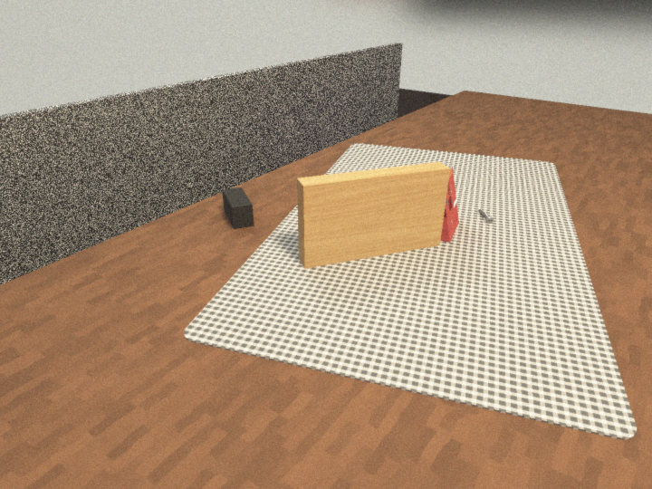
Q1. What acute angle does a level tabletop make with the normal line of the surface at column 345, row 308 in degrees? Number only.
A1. 90

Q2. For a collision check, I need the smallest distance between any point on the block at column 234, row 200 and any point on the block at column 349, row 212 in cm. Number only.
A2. 11.1

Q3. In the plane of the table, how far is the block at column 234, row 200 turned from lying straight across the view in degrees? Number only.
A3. 68

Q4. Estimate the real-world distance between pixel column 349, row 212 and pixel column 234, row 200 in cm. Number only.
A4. 18.7

